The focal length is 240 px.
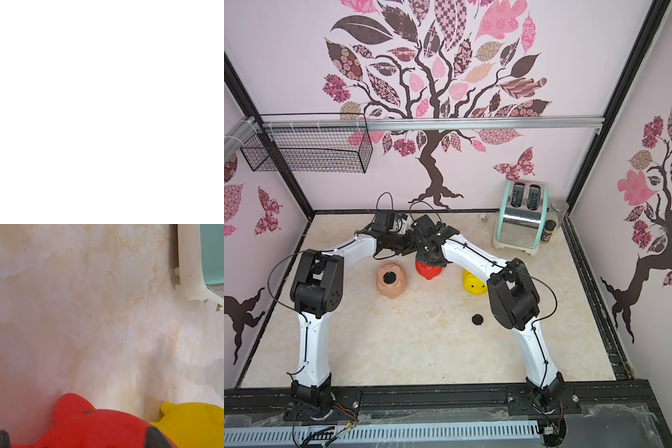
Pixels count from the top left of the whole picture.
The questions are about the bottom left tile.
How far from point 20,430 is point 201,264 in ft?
0.944

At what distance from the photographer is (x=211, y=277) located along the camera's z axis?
1.082ft

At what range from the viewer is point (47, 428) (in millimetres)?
171

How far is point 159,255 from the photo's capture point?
31.8 centimetres

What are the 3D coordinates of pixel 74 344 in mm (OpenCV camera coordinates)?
(-31, 6, 191)

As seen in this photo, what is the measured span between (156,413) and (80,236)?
8.65 inches

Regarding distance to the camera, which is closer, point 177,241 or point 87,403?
point 87,403

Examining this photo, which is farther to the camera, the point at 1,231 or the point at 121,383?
the point at 121,383

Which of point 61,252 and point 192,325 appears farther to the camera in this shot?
point 192,325

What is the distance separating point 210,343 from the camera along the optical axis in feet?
1.668

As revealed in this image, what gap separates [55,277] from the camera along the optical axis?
17.1cm

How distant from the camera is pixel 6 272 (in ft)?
0.449

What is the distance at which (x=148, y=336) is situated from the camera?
29.7cm

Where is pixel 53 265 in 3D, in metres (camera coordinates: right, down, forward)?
(-0.044, -0.049, 0.168)

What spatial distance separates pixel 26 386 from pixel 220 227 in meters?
0.303

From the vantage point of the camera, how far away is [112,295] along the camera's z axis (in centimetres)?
23.1

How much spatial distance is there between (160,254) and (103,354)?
168 millimetres
